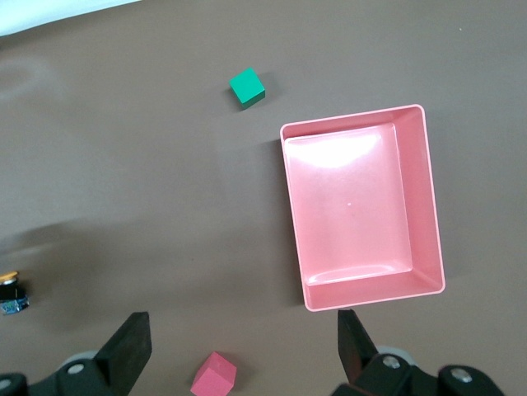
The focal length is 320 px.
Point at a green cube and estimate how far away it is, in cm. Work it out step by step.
Position in the image: (247, 87)
Endpoints: (234, 96), (260, 80)
Span in the image = sqrt((260 - 234)**2 + (96 - 80)**2) = 31 px
Physical span ~ 5.5 cm
Distance = focal length * physical span / span in the image = 320 * 5.5 / 31 = 56.8 cm
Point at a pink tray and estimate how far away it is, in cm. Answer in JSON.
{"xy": [350, 210], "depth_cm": 62.9}
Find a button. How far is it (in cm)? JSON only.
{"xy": [9, 289], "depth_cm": 62.4}
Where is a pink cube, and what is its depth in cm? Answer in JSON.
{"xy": [213, 376], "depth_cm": 59.4}
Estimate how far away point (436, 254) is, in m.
0.547
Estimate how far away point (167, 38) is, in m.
0.614
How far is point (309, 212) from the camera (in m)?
0.631
